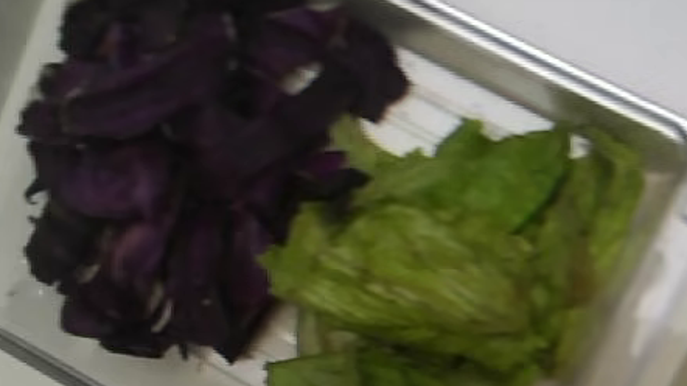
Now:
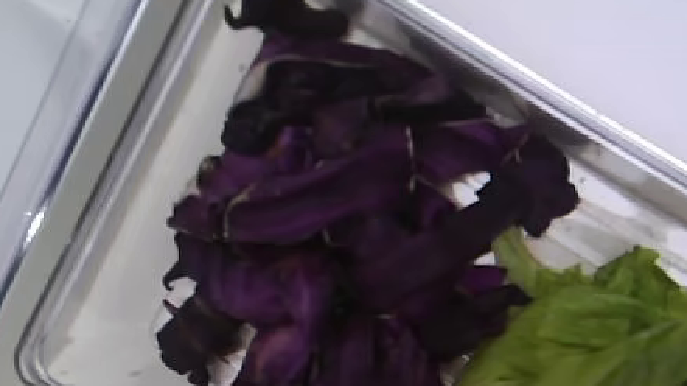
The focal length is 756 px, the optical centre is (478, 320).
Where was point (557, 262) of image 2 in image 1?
[395, 145]
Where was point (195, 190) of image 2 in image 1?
[39, 96]
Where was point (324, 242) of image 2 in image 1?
[164, 135]
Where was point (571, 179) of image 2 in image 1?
[397, 63]
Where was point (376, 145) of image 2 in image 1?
[201, 34]
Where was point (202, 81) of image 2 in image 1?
[51, 4]
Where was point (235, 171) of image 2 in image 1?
[75, 75]
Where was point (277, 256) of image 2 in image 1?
[117, 149]
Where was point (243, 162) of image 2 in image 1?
[83, 67]
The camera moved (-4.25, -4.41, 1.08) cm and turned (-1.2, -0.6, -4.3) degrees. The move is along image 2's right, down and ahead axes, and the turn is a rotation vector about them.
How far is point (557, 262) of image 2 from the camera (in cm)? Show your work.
Match in image 1: (395, 145)
Lens distortion: small
With the camera's turn undone = (395, 145) rotated by (1.2, 0.6, 4.3) degrees = (417, 123)
Disparity in x = 417 - 557 = -140 px
Pixels from centre = 417 - 478 = -61 px
Depth = (focal length * move right - pixels from centre * move ahead) / disparity = (756 * (-4.25) - (-61) * 1.08) / (-140) = (-3213 - (-65.88)) / (-140) = -3147.12 / (-140) = 22.5 cm
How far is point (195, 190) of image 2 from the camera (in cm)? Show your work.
Match in image 1: (39, 96)
Lens distortion: small
With the camera's turn undone = (39, 96) rotated by (1.2, 0.6, 4.3) degrees = (65, 48)
Disparity in y = 48 - 190 = -142 px
Pixels from centre = 48 - 320 = -272 px
Depth = (focal length * move down - pixels from centre * move ahead) / disparity = (756 * (-4.41) - (-272) * 1.08) / (-142) = (-3333.96 - (-293.76)) / (-142) = -3040.2 / (-142) = 21.4 cm
